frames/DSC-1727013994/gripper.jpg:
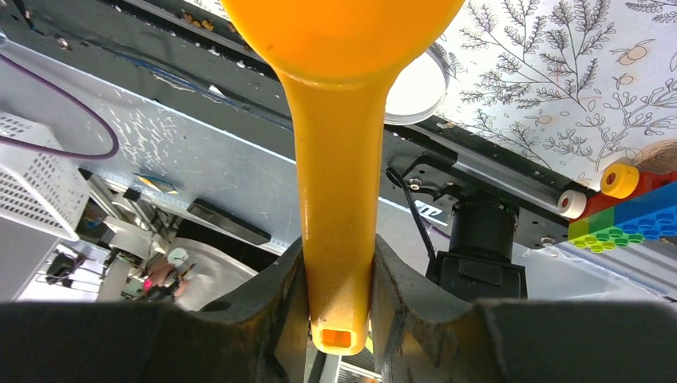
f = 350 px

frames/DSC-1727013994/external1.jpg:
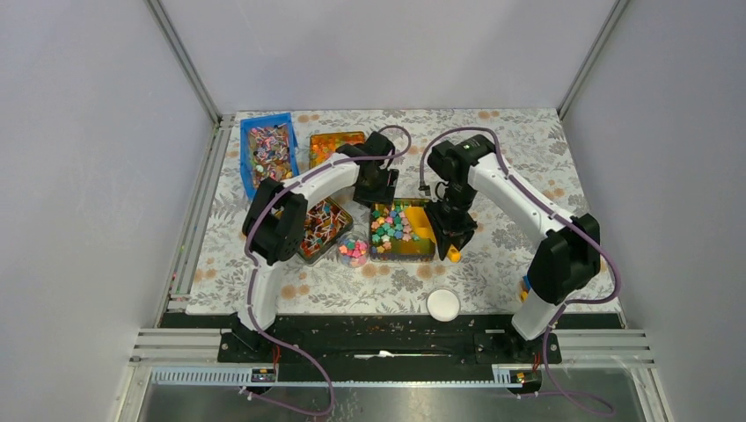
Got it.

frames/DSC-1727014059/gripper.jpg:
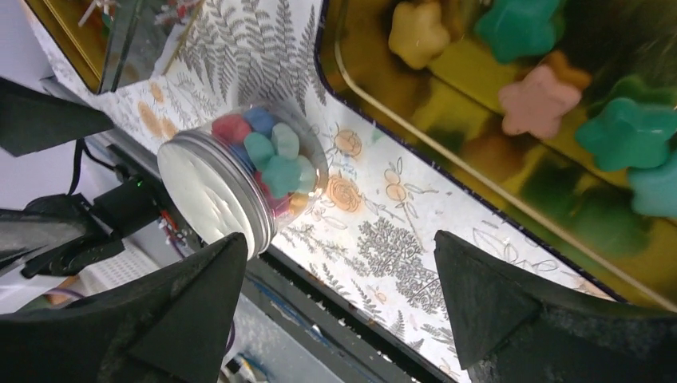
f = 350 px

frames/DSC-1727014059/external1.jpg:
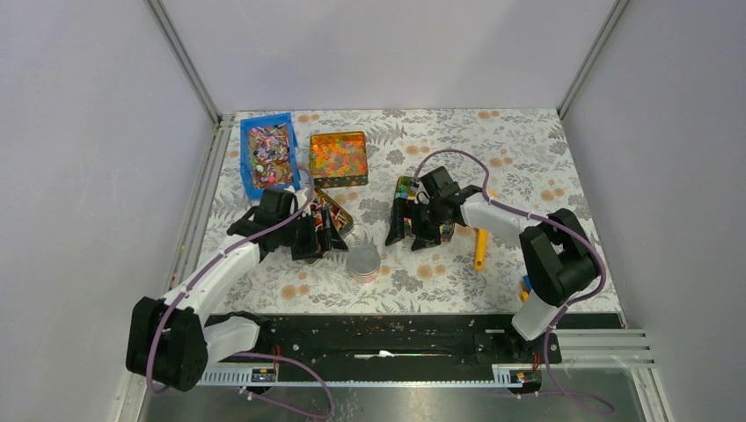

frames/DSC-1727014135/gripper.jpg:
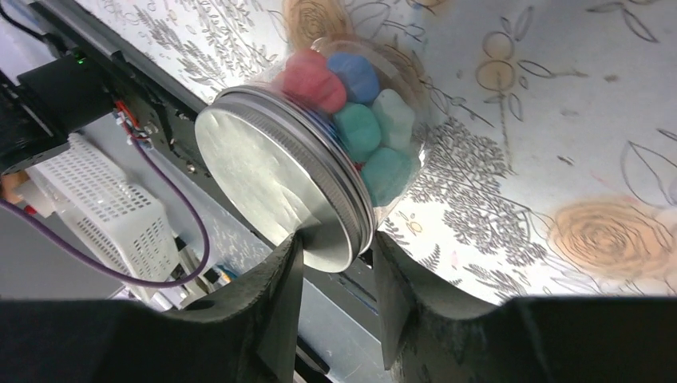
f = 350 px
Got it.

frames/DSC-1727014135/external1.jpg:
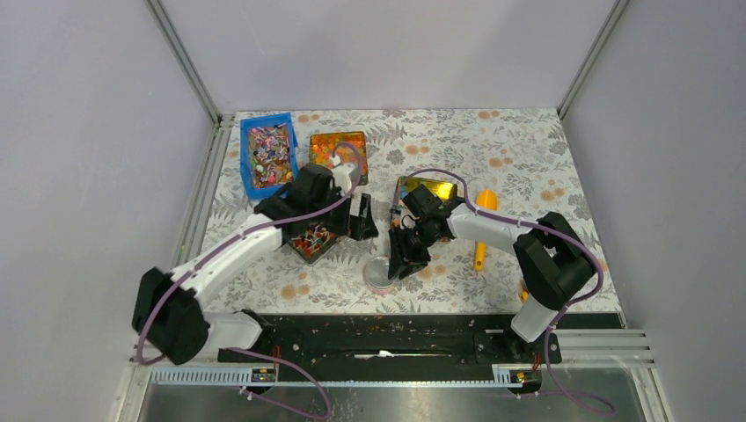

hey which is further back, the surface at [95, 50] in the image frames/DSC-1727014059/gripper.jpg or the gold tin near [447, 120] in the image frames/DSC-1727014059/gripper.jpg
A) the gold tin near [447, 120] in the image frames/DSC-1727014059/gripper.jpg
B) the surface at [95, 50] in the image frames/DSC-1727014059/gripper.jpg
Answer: B
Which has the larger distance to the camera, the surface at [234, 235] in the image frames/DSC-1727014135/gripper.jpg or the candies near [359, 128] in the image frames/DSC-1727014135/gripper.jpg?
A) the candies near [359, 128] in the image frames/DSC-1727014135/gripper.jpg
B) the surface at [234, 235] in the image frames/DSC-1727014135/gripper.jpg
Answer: B
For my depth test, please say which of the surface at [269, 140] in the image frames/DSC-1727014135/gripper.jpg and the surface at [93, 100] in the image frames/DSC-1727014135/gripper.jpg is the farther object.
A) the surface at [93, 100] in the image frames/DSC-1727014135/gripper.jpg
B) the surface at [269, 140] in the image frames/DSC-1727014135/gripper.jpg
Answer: A
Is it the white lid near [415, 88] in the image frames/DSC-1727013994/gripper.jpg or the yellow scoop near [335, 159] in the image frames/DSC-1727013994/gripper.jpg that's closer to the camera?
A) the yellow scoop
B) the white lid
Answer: A
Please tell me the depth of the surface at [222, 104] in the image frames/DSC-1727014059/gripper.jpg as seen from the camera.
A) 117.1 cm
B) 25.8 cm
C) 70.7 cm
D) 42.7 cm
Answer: B
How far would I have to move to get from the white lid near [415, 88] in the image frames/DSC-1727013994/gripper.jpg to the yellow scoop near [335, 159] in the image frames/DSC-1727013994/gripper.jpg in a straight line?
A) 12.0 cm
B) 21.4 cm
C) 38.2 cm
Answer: B
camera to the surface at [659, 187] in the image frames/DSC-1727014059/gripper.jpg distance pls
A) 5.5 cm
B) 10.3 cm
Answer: B
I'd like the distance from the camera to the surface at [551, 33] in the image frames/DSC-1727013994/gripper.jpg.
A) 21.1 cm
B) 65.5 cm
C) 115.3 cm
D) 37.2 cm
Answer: A
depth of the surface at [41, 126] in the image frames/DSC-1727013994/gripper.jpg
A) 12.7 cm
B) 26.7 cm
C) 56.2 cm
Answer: C
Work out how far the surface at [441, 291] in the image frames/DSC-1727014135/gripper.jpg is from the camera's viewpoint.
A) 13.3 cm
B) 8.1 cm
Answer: B
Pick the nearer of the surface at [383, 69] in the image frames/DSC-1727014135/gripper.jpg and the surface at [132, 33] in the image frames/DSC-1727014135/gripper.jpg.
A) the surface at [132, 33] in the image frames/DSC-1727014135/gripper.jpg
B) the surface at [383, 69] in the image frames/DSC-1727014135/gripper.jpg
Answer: B
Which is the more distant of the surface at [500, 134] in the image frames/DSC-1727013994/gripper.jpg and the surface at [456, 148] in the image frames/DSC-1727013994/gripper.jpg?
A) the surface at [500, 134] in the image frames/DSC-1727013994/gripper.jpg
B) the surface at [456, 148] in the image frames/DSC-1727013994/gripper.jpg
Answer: B
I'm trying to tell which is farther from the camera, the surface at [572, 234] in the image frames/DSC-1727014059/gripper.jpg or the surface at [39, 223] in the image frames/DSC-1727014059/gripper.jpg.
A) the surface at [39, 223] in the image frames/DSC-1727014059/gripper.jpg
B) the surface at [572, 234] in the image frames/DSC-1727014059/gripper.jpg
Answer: A
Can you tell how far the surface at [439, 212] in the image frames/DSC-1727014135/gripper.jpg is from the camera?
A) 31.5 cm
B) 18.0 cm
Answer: B
